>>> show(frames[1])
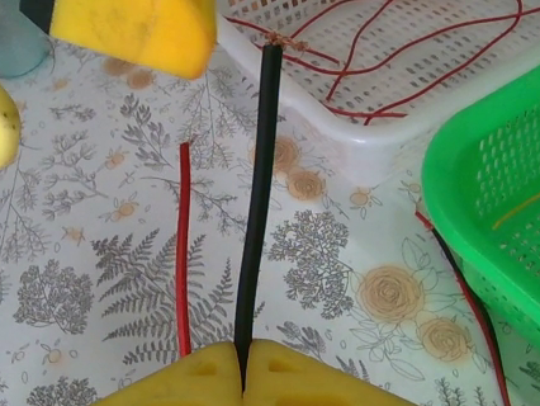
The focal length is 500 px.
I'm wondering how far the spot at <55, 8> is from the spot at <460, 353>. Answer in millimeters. 284
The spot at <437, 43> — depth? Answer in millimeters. 459
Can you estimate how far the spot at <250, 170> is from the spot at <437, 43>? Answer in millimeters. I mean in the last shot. 216
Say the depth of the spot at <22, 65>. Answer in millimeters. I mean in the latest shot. 502
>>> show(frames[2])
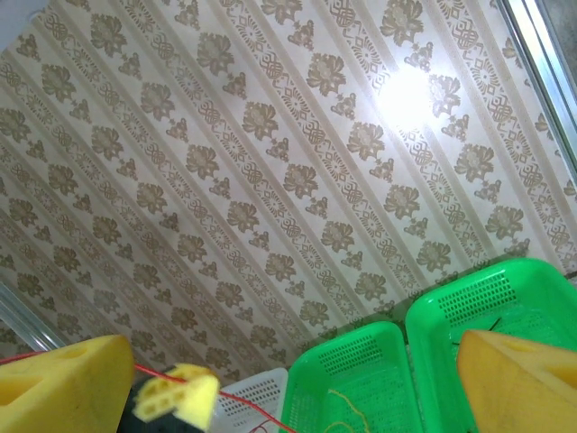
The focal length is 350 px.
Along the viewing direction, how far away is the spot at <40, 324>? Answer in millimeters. 883
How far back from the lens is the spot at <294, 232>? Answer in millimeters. 713
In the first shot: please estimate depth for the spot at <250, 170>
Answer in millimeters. 405
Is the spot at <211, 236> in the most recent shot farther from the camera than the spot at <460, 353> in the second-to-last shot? Yes
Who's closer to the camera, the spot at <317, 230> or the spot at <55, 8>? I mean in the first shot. spot at <55, 8>
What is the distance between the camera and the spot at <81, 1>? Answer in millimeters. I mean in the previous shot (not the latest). 142
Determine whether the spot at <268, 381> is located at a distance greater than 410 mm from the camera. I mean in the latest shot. Yes
